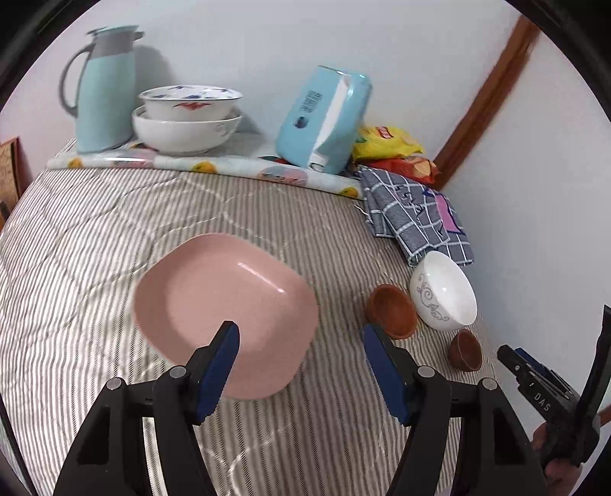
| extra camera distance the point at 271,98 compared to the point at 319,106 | 9 centimetres |
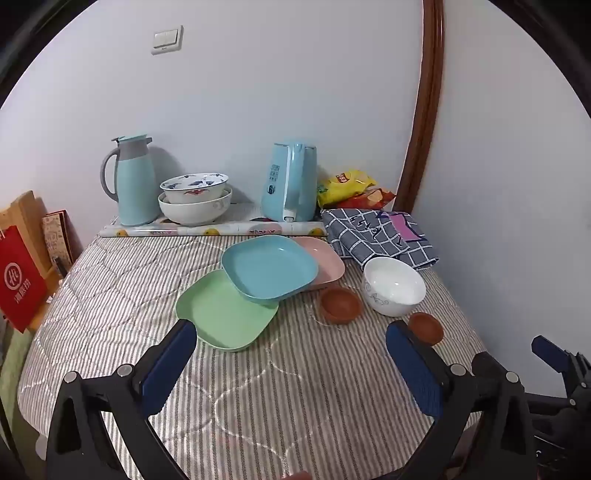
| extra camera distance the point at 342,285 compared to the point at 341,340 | 10 centimetres |
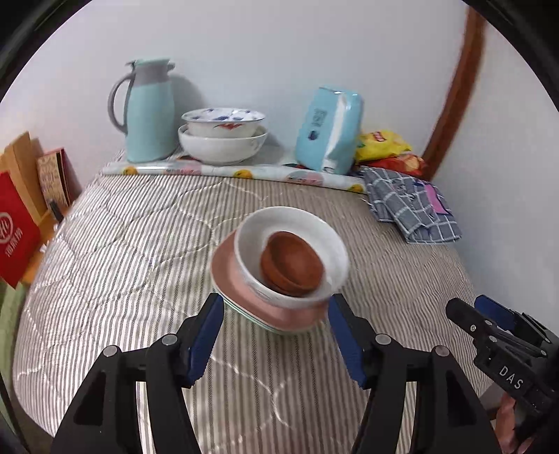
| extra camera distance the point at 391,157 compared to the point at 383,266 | 16 centimetres |
